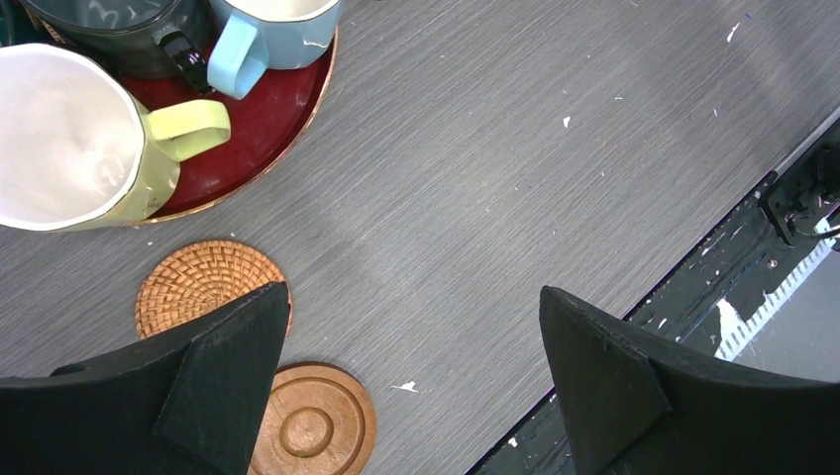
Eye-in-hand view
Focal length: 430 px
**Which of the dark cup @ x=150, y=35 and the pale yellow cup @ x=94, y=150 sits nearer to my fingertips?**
The dark cup.

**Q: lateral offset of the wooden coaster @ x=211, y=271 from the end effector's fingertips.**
Left 15.2 centimetres.

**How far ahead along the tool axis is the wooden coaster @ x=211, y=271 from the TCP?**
10.2 centimetres.

